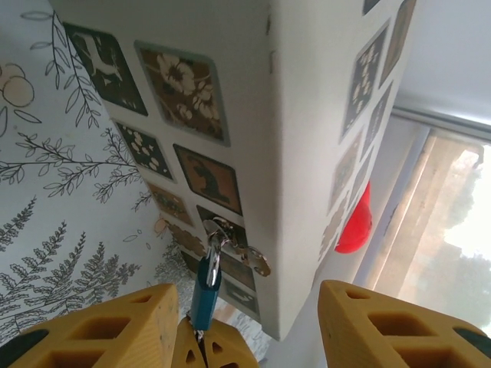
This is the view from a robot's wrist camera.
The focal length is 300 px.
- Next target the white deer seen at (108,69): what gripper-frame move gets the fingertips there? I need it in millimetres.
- To land the fingertips on the white deer seen at (108,69), translate the gripper 47 mm left, 63 mm up and 38 mm forward.
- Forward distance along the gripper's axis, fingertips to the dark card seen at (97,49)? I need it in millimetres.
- Along the gripper's pointing direction, the dark card seen at (97,49) lies ahead of the fingertips by 35 mm.
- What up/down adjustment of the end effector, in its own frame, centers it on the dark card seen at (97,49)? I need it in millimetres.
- In the gripper's frame, the dark card seen at (97,49) sits relative to its pointing line, up or down, at 70 mm up.
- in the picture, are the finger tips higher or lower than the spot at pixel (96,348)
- The finger tips are higher in the picture.
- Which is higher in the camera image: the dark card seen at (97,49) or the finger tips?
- The dark card seen at (97,49) is higher in the camera image.
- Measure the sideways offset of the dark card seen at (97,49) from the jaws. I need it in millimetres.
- For the fingers to line up with the dark card seen at (97,49), the hand should shift 49 mm left.
